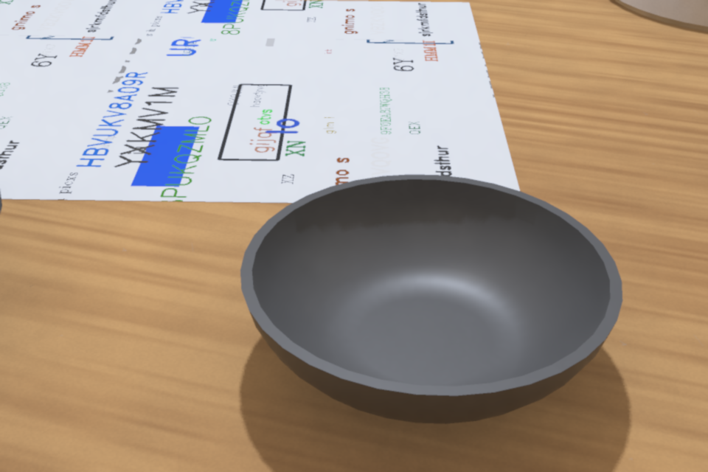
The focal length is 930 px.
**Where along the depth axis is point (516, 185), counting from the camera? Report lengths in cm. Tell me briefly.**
That's 33.3 centimetres.

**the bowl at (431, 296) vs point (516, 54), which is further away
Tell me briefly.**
It's point (516, 54).

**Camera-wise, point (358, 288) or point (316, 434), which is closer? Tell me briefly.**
Going with point (316, 434).

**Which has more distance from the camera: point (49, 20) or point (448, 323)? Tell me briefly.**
Looks like point (49, 20).

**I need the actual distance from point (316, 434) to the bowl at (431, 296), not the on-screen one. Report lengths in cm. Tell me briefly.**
My estimate is 6.1 centimetres.

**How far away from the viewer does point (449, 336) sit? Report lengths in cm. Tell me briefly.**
It's about 25.5 centimetres away.

